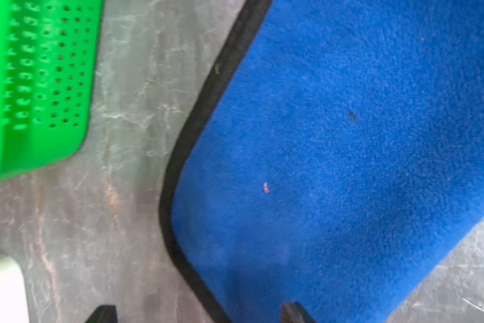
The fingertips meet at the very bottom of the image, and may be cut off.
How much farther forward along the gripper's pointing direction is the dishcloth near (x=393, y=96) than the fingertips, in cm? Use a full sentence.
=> Looking down the gripper's axis, the fingertips are behind the dishcloth near (x=393, y=96) by 7.2 cm.
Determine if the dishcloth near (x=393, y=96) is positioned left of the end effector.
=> No.
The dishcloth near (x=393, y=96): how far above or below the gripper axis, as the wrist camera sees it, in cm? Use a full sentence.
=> From the hand camera's perspective, the dishcloth near (x=393, y=96) is offset from the gripper centerline by 4.8 cm up.
